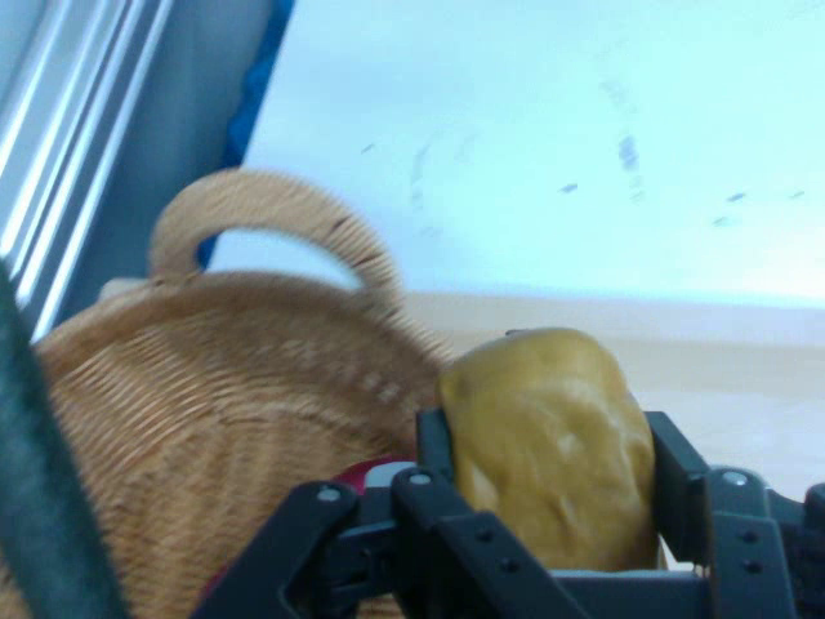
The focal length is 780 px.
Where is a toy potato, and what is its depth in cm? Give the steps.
Pixel: (552, 445)
Edge pixels: (455, 469), (653, 440)
Size in the image = sqrt((653 - 455)^2 + (469 - 440)^2) = 200 px
Actual size ≈ 4.2 cm
Distance = focal length * actual size / size in the image = 780 * 4.2 / 200 = 16.4 cm
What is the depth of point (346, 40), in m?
0.48
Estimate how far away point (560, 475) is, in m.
0.16
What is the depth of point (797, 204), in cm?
40.9
